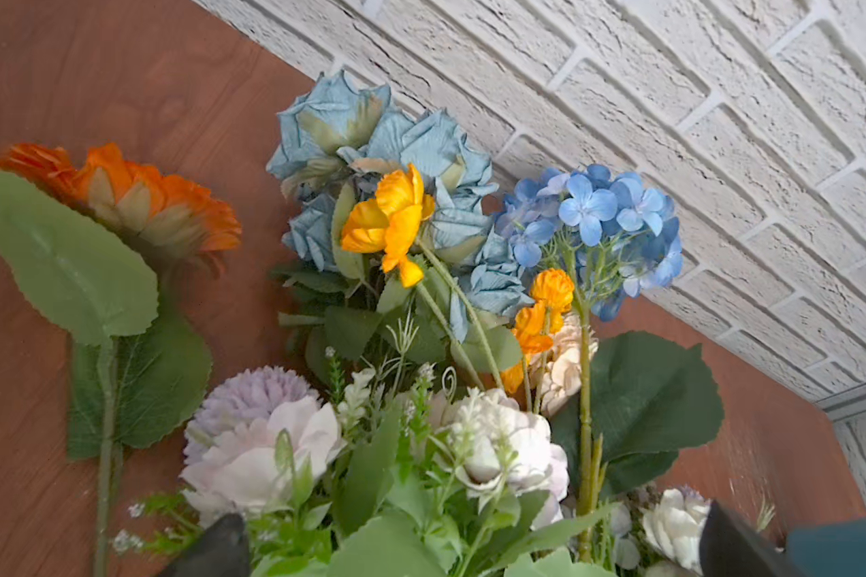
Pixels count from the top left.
distance from fingertips to the white bloom at (237, 478) - 0.11 m
the green stem at (109, 348) left/right from fingers - 0.17 m to the left
fingertip advance needed to reach the green stem at (109, 348) - 0.11 m
